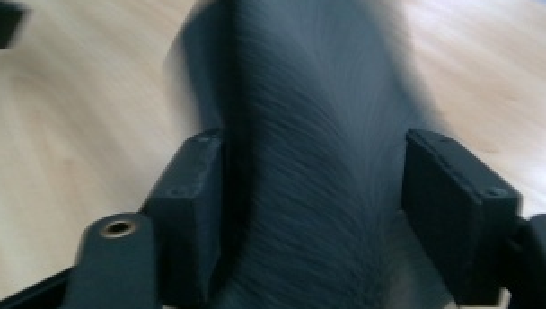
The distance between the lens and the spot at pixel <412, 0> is 15.0 in.
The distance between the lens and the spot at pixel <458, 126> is 10.8 in.
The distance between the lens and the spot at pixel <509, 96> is 11.8 in.
